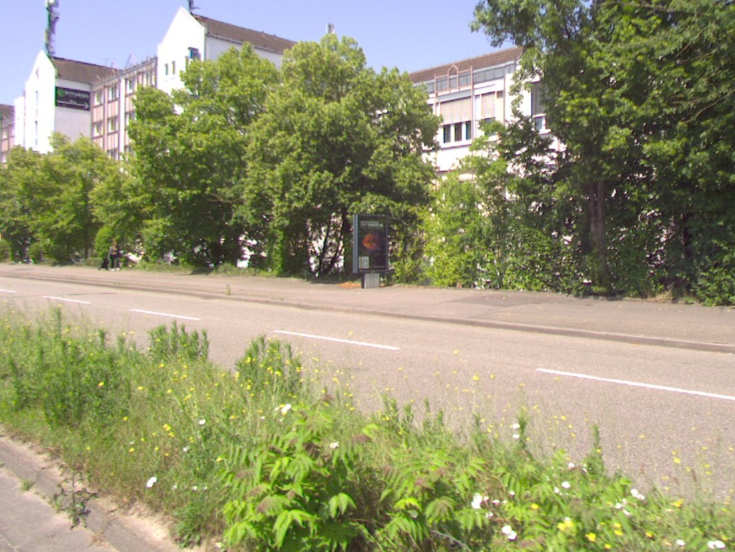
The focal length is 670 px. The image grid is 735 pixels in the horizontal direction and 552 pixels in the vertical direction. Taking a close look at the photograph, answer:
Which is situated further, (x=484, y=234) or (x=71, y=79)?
(x=71, y=79)

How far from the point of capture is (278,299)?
19839 millimetres

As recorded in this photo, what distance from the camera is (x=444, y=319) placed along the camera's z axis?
14.1 metres

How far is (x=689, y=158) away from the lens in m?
13.8

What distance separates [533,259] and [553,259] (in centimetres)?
62

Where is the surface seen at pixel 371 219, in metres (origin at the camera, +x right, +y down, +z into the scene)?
(0.18, -1.81, 21.94)

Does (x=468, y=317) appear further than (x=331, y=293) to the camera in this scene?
No

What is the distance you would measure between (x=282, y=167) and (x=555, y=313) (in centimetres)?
1222

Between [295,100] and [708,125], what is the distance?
14.7 meters

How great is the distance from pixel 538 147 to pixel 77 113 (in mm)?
58247

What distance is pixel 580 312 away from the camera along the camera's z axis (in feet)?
47.5

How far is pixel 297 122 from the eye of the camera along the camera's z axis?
23.0 m

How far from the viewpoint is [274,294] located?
21.5 metres

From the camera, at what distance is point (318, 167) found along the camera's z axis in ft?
77.1

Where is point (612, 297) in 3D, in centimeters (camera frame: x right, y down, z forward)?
(633, 56, 1659)

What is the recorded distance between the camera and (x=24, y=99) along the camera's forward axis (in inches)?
2803

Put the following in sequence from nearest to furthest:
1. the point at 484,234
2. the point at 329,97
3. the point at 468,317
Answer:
the point at 468,317 < the point at 484,234 < the point at 329,97

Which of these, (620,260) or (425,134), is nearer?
(620,260)

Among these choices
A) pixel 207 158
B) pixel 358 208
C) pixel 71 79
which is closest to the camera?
pixel 358 208

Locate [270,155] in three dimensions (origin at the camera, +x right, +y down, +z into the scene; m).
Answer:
(-3.90, -4.84, 27.98)

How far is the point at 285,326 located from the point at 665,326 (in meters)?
7.23

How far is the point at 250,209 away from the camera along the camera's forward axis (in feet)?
92.4

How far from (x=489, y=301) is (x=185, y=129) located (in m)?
18.5
